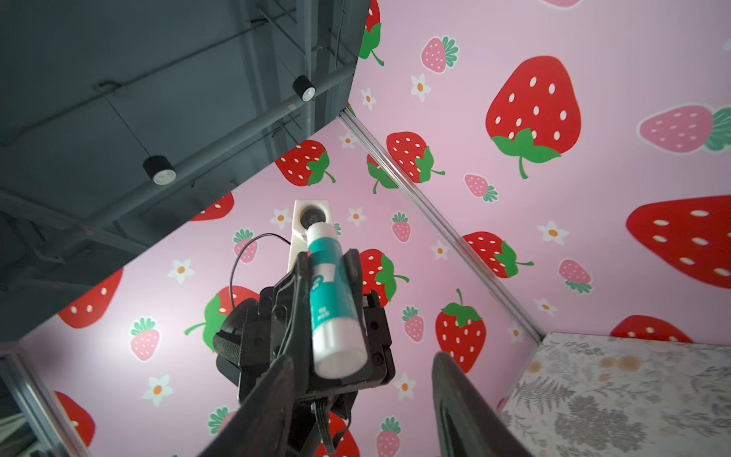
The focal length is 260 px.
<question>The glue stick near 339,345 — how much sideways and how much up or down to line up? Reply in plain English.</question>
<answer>The move is 0.009 m left and 0.005 m up.</answer>
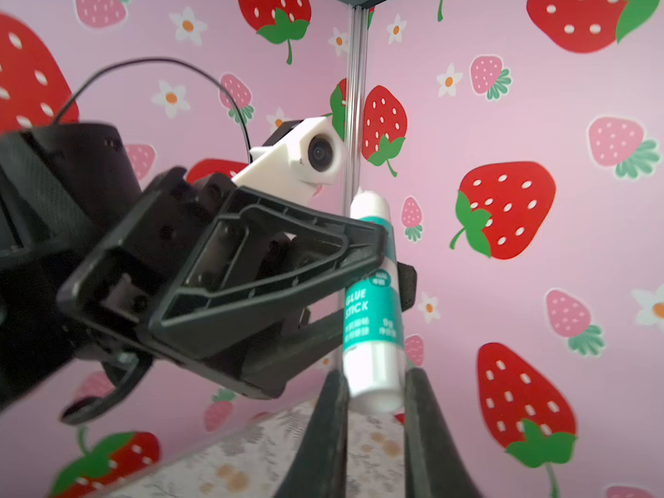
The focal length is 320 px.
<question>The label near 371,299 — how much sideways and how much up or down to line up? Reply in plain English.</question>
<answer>The move is 0.002 m left and 0.017 m up.</answer>
